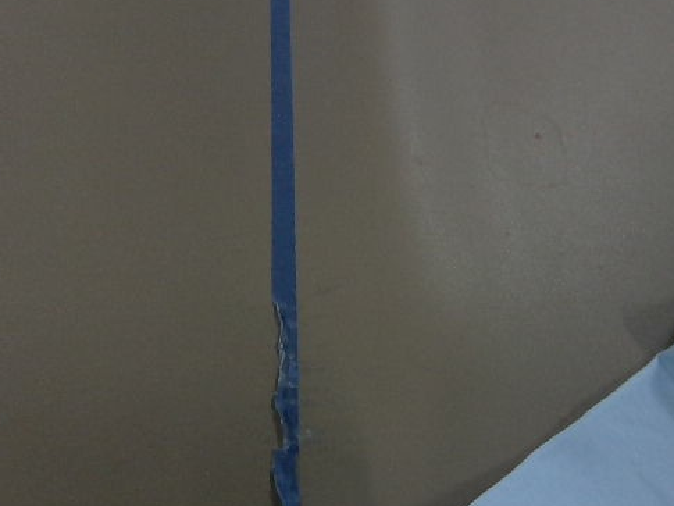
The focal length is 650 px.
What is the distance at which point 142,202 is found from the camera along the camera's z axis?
28.3 centimetres

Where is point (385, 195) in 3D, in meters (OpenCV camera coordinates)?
(0.022, -0.026, 0.288)

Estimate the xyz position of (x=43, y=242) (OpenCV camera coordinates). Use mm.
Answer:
(-120, -4, 273)

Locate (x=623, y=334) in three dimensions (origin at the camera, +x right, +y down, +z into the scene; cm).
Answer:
(11.8, 3.4, 25.9)

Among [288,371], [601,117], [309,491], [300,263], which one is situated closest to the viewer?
[309,491]

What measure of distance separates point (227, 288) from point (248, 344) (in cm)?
2.6

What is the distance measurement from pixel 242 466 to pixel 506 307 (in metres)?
0.122

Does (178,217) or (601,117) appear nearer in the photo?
(178,217)

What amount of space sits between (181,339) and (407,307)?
9.0 centimetres

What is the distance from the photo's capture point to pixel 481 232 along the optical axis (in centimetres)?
28.0

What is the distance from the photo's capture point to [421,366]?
25.1 cm

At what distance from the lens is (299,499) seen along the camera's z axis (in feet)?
0.744

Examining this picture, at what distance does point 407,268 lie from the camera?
0.271 metres

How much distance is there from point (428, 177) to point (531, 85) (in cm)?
7.9

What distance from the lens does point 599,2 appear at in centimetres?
34.8

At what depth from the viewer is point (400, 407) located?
24.3 centimetres

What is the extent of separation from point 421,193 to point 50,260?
0.157 meters

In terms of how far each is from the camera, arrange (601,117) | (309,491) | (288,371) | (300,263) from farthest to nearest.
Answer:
(601,117) > (300,263) > (288,371) > (309,491)

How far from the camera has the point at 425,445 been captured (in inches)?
9.31

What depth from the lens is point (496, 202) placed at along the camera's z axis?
0.287 metres

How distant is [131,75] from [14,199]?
79mm

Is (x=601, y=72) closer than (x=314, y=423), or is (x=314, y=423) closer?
(x=314, y=423)
